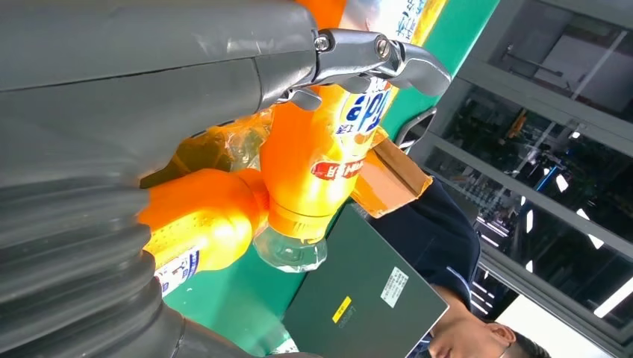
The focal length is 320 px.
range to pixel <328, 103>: 7 inches
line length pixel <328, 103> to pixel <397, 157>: 9 inches
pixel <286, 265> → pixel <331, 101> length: 5 inches
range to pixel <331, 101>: 7 inches
